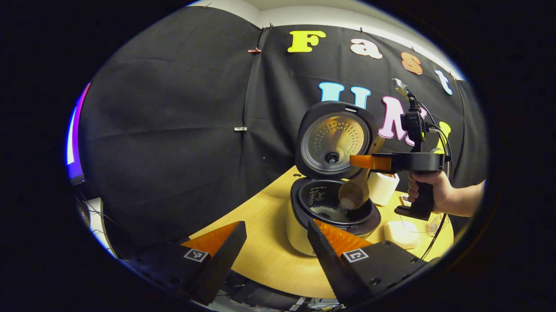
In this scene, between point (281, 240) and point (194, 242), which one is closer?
point (194, 242)

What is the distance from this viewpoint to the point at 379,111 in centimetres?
66.2

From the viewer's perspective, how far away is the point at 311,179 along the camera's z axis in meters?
0.415

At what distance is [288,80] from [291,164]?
2.216 ft

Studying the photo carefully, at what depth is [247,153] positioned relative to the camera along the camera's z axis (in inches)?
39.73

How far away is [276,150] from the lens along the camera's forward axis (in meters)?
0.970

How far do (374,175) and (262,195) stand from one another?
20.39 inches

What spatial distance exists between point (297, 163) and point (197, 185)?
2.069 feet

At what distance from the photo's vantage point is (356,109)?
11.55 inches

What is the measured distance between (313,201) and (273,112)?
740mm

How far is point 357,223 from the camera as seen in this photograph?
22.7cm

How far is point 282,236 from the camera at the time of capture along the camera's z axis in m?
0.339

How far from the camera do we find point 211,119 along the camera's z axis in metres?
0.716

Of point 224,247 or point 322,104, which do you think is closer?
point 224,247

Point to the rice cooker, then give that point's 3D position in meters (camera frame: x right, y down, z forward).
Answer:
(319, 195), at (0.134, 0.146, 0.426)

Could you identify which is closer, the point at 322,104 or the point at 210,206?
the point at 322,104

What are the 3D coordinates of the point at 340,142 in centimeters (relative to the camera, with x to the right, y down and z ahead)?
(17.8, -4.5, 37.1)

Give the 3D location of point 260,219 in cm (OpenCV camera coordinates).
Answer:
(-5.6, 23.0, 40.5)
